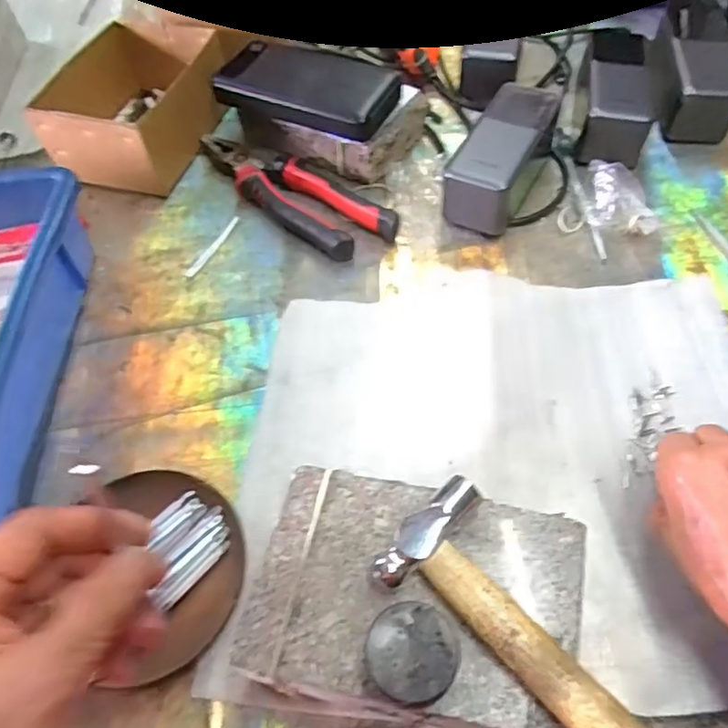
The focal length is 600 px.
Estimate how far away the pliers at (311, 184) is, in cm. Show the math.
Edge pixels: (201, 140), (389, 243)
Real size across the line of sight ≈ 18.2 cm
Size in the image = sqrt((389 - 201)^2 + (243 - 140)^2) = 214 px
Depth = focal length * real size / size in the image = 600 * 18.2 / 214 = 51.0 cm
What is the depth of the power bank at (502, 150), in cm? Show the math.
Edge pixels: (541, 88), (458, 227)
Real size across the line of sight ≈ 13.3 cm
Size in the image = sqrt((541 - 458)^2 + (227 - 88)^2) = 162 px
Depth = focal length * real size / size in the image = 600 * 13.3 / 162 = 49.3 cm
